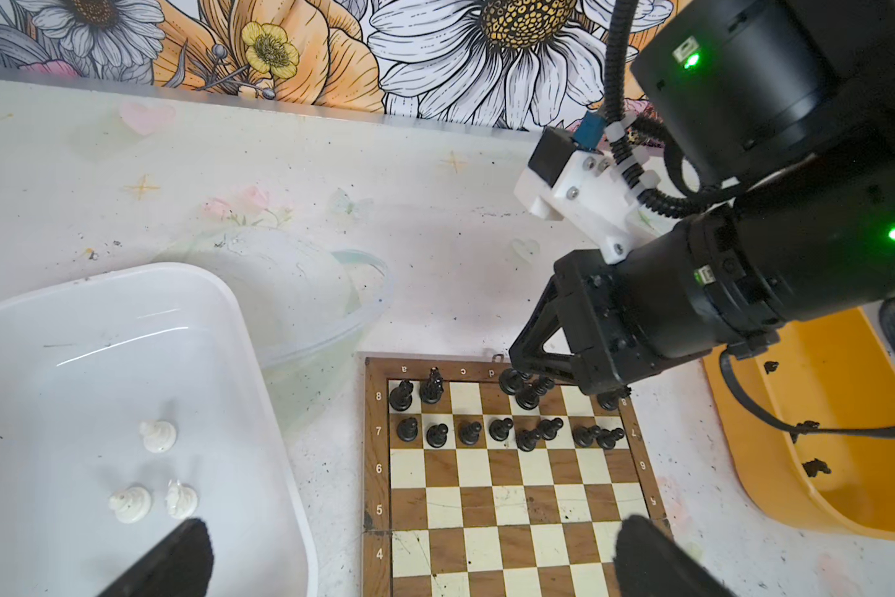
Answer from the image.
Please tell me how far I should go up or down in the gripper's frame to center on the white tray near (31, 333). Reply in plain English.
The gripper's vertical error to the white tray near (31, 333), expressed in its own frame, is 2.0 inches down.
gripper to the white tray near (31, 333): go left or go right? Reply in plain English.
To reach the white tray near (31, 333), the hand has to go left.
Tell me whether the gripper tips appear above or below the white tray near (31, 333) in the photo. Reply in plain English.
The gripper tips appear below the white tray near (31, 333) in the photo.
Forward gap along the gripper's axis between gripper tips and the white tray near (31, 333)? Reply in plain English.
Along where the gripper points, the separation between its tips and the white tray near (31, 333) is 7.1 inches.
